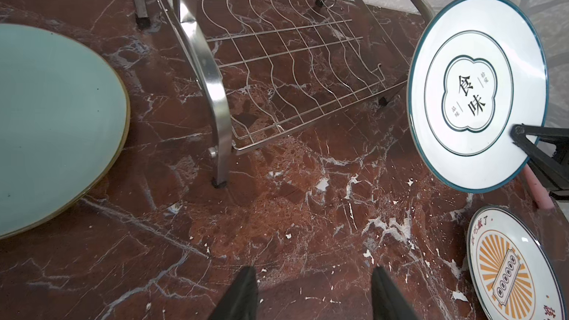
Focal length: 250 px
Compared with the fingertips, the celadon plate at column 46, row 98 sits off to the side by 26.2cm to the left.
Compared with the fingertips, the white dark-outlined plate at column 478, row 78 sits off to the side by 18.7cm to the right.
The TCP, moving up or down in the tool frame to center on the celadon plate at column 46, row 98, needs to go 1.3cm up.
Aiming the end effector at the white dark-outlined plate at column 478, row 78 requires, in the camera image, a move up.
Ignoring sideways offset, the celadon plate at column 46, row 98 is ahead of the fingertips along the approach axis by 17.6cm.
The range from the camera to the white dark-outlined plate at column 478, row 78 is 28.5cm.
